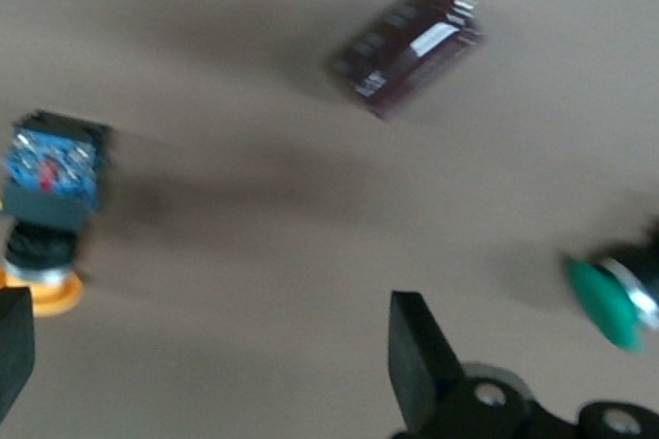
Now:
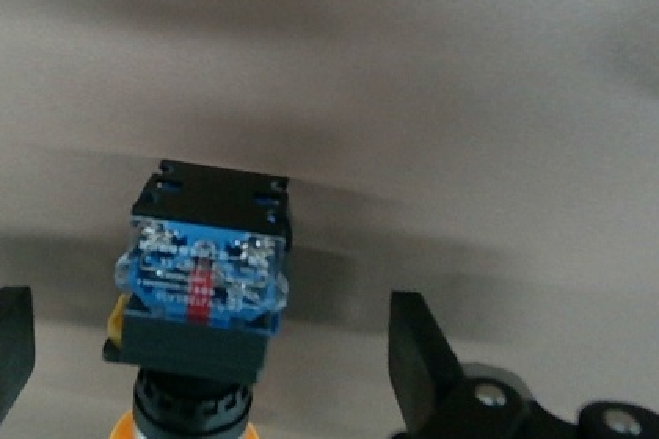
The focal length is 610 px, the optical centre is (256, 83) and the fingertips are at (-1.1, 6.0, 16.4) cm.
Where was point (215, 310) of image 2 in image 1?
[55, 186]
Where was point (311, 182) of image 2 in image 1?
[125, 130]
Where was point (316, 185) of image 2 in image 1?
[128, 132]
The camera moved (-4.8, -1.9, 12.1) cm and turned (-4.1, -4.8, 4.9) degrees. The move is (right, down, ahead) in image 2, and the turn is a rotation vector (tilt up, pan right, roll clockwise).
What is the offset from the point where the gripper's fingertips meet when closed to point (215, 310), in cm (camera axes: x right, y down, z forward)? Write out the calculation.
Same point in image 1: (55, 186)
Lens distortion: small
Corrected for the turn = (55, 186) rotated by (4.1, 4.8, -4.9) degrees = (119, 154)
Parallax in y = 154 − 310 = -156 px
Pixels from centre = 154 − 83 = 71 px
Depth = (focal length × move down − pixels from centre × move ahead) ÷ parallax = (610 × (-1.9) − 71 × 12.1) ÷ (-156) = (-1159 − 859.1) ÷ (-156) = -2018.1 ÷ (-156) = 12.9 cm
Right of the camera = (x − centre x) × depth ÷ focal length = (215 − 256) × 12.9 ÷ 610 = -0.9 cm
Down from the camera = (y − centre y) × depth ÷ focal length = (310 − 83) × 12.9 ÷ 610 = 4.8 cm
Offset = (right, down, depth) − fingertips = (-0.9, 4.8, 12.9) − (-1.1, 6.0, 16.4) = (0.2, -1.2, -3.5) cm
Between the fingers? maybe
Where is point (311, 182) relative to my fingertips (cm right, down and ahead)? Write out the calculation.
Same point in image 1: (125, 130)
Lens distortion: small
Corrected for the turn = (125, 130) rotated by (4.1, 4.8, -4.9) degrees = (180, 95)
Parallax in x = 180 − 311 = -131 px
Pixels from centre = 180 − 256 = -76 px
Depth = (focal length × move right − pixels from centre × move ahead) ÷ parallax = (610 × (-4.8) − (-76) × 12.1) ÷ (-131) = (-2928 − (-919.6)) ÷ (-131) = -2008.4 ÷ (-131) = 15.3 cm
Right of the camera = (x − centre x) × depth ÷ focal length = (311 − 256) × 15.3 ÷ 610 = 1.4 cm
Down from the camera = (y − centre y) × depth ÷ focal length = (182 − 83) × 15.3 ÷ 610 = 2.5 cm
Offset = (right, down, depth) − fingertips = (1.4, 2.5, 15.3) − (-1.1, 6.0, 16.4) = (2.5, -3.5, -1.1) cm
Between the fingers? no
